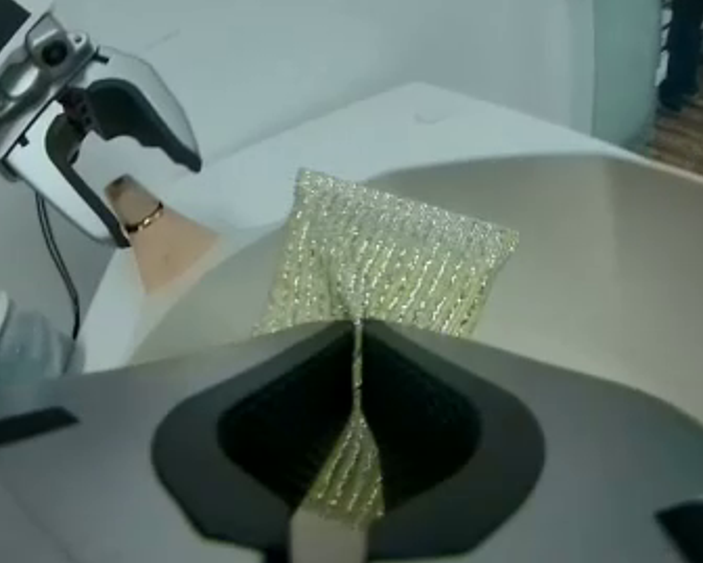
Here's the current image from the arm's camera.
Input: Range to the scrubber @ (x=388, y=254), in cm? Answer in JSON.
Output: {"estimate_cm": 12.3}
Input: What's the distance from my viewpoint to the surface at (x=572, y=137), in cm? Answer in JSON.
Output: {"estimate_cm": 29.1}
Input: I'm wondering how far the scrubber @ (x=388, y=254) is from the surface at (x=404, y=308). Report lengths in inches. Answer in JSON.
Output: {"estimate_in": 0.9}
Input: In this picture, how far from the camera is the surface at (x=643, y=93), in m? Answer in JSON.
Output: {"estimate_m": 0.957}
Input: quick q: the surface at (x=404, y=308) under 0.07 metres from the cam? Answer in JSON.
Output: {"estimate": false}
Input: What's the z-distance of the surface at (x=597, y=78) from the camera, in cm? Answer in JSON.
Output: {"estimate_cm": 72.3}
